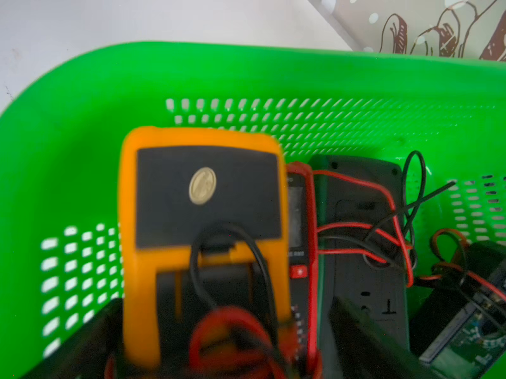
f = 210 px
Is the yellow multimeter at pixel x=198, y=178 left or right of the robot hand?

Left.

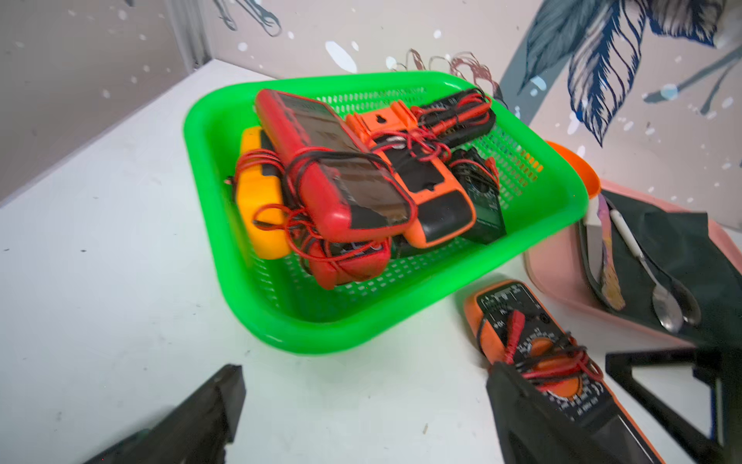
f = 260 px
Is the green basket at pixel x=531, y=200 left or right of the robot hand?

Right.

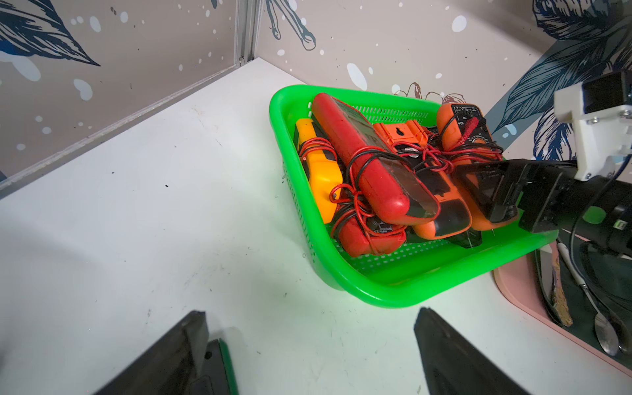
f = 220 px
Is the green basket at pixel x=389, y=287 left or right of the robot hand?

Right.

